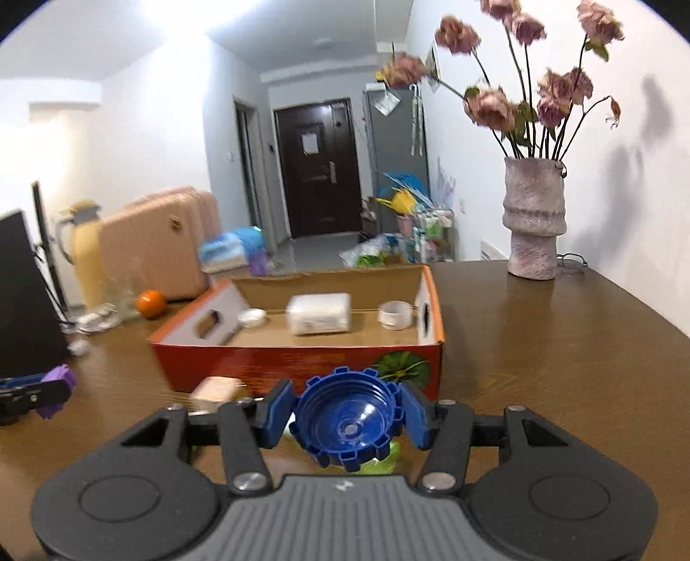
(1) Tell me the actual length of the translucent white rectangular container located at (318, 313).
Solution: approximately 8.9 centimeters
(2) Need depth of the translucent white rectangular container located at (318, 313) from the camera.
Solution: approximately 44.1 centimeters
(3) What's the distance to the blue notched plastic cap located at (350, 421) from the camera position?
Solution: approximately 13.2 centimeters
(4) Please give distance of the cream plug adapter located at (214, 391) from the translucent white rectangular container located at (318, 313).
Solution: approximately 18.6 centimeters
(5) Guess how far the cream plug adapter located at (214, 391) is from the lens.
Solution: approximately 30.2 centimeters
